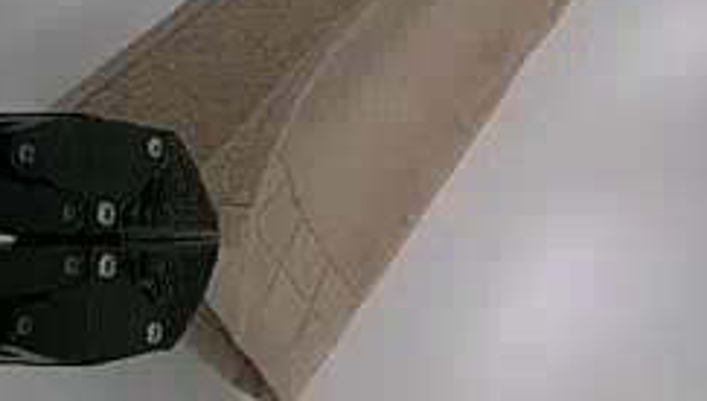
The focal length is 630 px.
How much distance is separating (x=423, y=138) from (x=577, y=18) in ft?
0.741

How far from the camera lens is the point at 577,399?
41.9cm

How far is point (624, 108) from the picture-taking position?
1.739 ft

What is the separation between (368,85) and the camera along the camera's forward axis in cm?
38.0

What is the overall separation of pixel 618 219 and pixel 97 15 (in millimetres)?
389

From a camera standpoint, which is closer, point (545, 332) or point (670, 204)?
point (545, 332)

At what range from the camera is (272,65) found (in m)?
0.331

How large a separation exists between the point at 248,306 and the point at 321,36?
5.96 inches

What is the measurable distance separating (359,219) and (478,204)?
99 millimetres

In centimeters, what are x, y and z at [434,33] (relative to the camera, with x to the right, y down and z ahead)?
(5.5, -11.0, 42.0)

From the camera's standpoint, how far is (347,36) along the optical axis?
14.34 inches

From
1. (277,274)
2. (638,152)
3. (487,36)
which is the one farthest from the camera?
(638,152)

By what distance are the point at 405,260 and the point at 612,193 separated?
21.9 centimetres

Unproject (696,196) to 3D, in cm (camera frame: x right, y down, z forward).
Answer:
(32.2, -0.5, 55.9)

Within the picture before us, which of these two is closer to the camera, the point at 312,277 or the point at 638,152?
the point at 312,277

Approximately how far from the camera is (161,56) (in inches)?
12.55

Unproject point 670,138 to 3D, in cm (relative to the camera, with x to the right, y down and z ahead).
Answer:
(29.5, -5.9, 55.9)

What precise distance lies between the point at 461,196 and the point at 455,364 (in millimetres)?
109

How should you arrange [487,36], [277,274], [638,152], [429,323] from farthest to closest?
1. [638,152]
2. [487,36]
3. [429,323]
4. [277,274]

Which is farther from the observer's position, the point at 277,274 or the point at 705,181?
the point at 705,181

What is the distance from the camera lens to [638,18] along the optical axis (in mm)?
575

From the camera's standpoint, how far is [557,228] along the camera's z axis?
450mm

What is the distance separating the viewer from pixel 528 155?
0.452m
